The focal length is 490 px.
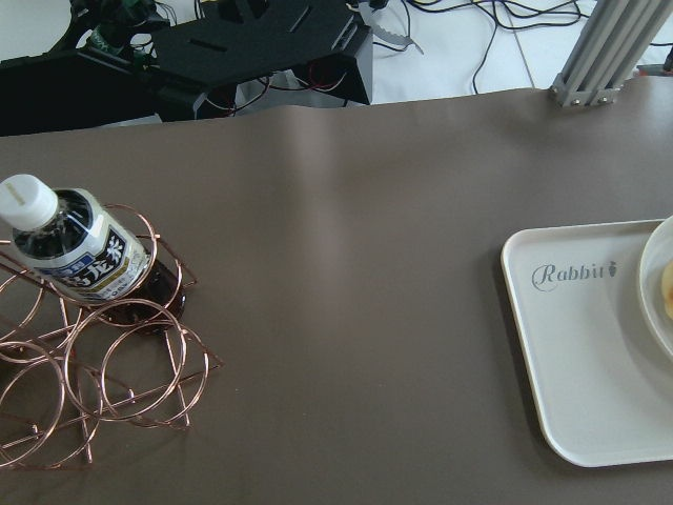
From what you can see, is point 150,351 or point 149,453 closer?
point 149,453

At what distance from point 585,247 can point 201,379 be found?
402 millimetres

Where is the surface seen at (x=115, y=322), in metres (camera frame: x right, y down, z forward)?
(-0.191, 0.058, 0.421)

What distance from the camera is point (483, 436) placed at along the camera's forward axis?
0.429m

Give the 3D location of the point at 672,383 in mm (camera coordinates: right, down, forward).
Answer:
(306, 117, 443)

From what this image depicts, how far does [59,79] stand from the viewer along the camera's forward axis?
0.564 m

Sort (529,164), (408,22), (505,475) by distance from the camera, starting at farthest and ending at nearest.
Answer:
(408,22)
(529,164)
(505,475)

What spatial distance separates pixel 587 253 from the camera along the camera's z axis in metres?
0.498

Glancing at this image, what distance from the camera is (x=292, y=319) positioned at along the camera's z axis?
0.476 m

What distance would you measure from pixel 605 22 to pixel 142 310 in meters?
0.507

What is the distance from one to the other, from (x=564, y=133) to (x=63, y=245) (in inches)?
20.51

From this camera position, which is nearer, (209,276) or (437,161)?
(209,276)

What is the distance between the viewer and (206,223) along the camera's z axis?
522mm

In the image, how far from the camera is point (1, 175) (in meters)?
0.553

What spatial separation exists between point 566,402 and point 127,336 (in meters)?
0.411

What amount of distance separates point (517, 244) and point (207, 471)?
36.5 cm

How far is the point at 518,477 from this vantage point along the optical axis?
0.414 meters

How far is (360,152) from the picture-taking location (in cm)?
55.7

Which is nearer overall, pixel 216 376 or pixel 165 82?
pixel 216 376

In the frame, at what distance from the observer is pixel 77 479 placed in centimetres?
42.0

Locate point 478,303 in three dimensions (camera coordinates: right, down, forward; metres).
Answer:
(0.139, 0.047, 0.480)

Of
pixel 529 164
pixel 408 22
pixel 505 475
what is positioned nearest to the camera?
pixel 505 475

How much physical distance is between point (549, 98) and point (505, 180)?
0.131 meters
